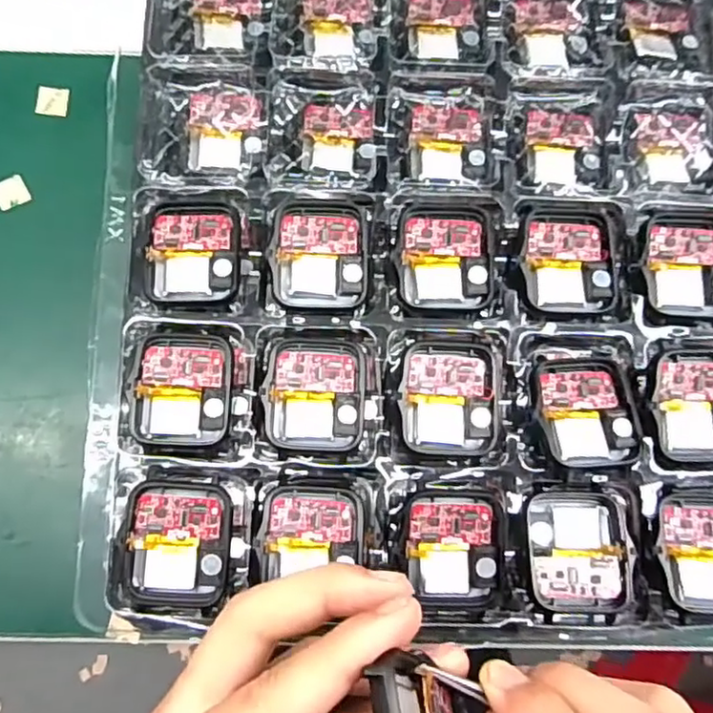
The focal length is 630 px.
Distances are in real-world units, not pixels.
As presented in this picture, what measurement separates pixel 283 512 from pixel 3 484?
15.2 centimetres

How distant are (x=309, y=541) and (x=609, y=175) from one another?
195mm

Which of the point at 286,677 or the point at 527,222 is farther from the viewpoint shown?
the point at 527,222

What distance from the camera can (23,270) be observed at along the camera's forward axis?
30.8 centimetres

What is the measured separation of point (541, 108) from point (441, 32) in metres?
0.059

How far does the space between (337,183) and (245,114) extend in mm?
49

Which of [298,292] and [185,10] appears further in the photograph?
[185,10]

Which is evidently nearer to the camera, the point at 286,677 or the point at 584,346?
the point at 286,677

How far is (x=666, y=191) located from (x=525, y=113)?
0.068 meters

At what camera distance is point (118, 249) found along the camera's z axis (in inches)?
9.51

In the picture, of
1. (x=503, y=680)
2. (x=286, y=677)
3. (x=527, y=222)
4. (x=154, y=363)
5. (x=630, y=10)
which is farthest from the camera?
(x=630, y=10)

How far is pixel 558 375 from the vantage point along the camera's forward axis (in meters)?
0.247

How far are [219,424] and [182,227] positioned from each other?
0.081 meters

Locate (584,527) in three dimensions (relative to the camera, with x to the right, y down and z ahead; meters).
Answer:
(0.084, 0.064, 0.237)

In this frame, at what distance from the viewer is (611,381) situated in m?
0.248

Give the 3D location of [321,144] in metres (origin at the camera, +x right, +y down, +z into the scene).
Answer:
(-0.016, -0.090, 0.278)

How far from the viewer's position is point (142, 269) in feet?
0.802

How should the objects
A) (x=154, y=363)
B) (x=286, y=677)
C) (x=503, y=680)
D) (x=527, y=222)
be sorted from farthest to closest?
(x=527, y=222) > (x=154, y=363) > (x=503, y=680) > (x=286, y=677)

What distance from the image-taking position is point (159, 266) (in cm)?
24.7

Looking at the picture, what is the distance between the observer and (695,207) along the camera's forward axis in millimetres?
273

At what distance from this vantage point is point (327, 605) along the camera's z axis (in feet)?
0.583

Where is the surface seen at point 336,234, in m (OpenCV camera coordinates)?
(-0.009, -0.048, 0.253)

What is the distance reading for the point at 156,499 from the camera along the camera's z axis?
0.721 ft
